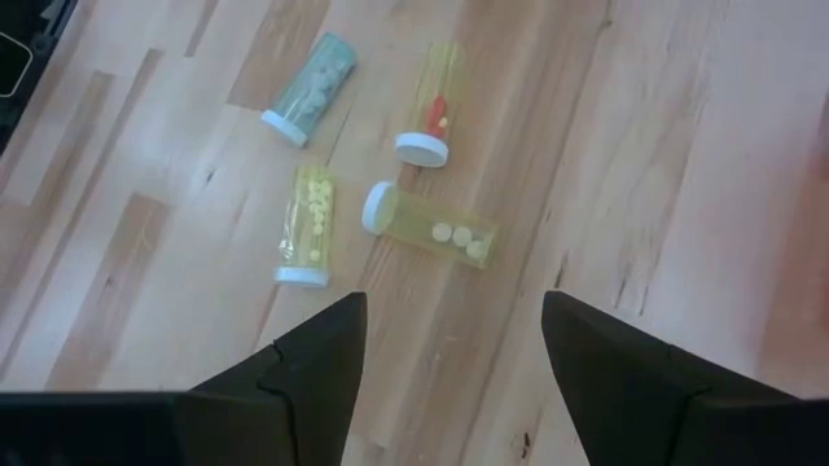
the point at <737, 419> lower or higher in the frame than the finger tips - Lower
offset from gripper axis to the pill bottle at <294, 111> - Left 0.078 m, up 0.038 m
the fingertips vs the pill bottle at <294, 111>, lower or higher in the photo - Lower
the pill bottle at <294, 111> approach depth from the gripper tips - 0.146 m
